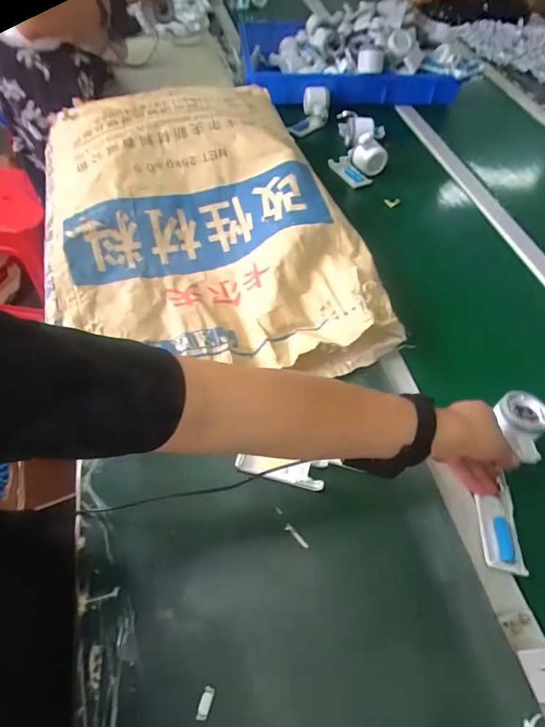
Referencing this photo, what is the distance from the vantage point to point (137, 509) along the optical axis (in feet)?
1.61

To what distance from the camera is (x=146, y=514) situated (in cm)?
49.0

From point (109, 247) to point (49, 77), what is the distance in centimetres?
70.5

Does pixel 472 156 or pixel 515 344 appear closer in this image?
pixel 515 344

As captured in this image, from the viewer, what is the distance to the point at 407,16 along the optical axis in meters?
1.18

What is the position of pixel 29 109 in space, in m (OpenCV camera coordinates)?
(-0.632, -0.659, 1.145)

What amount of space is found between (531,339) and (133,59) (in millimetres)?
1533

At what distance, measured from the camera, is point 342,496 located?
20.90 inches

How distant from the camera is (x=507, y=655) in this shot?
1.393ft

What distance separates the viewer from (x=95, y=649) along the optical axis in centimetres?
41.7

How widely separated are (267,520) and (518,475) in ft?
4.64

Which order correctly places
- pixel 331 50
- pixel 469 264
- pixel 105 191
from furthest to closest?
1. pixel 331 50
2. pixel 469 264
3. pixel 105 191

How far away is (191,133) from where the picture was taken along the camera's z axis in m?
0.83

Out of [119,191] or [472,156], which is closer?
[119,191]

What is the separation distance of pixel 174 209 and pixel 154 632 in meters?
0.62

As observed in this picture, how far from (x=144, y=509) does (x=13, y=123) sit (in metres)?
1.20

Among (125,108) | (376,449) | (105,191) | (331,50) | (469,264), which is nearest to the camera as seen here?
(376,449)

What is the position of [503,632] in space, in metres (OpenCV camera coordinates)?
(0.228, 0.266, 0.435)

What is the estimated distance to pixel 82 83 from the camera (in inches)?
46.49

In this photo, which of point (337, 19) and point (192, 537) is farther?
point (337, 19)

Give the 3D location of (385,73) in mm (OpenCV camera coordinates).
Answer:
(293, -754, 1152)

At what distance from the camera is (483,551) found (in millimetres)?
464

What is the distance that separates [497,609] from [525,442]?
0.622 ft
